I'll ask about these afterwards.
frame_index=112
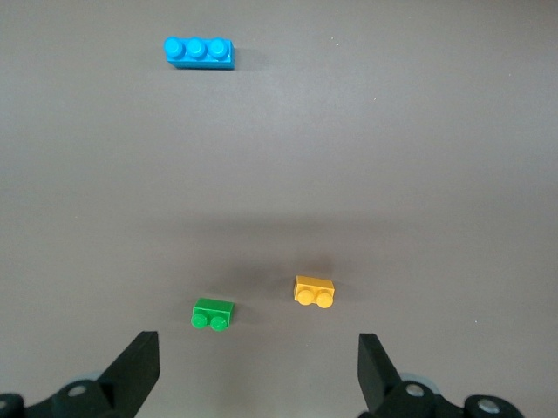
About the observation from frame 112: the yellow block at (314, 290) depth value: 556 mm.
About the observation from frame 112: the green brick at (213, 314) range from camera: 560 mm.
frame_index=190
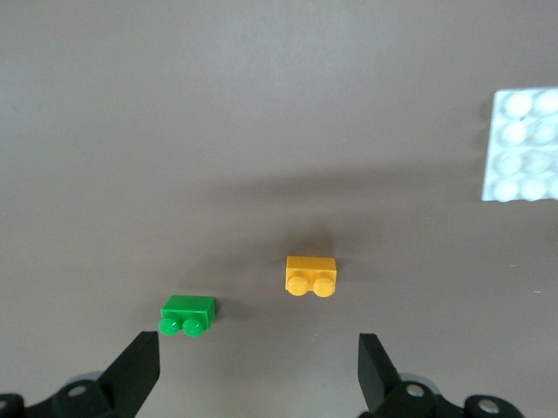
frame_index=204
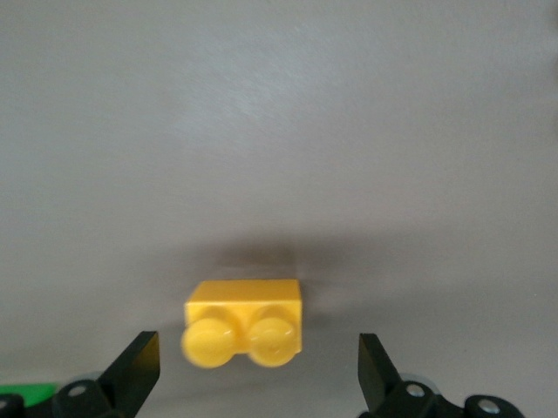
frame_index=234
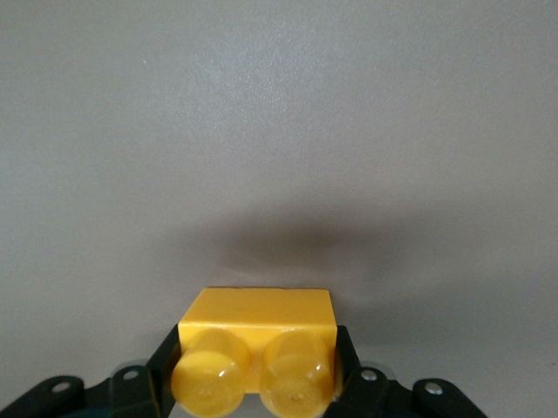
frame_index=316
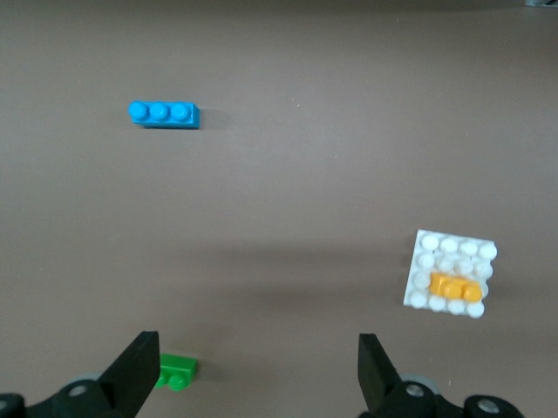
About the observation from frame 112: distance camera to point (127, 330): 609 mm.
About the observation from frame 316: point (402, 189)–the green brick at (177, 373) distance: 469 mm.
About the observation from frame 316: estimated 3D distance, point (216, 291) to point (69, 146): 340 mm.
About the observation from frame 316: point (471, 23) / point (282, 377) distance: 657 mm.
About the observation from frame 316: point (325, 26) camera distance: 531 mm.
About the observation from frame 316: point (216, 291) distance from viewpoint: 568 mm.
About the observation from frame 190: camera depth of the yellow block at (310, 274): 418 mm.
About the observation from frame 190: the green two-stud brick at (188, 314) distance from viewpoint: 441 mm.
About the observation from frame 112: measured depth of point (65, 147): 547 mm.
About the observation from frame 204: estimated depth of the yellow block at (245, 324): 184 mm.
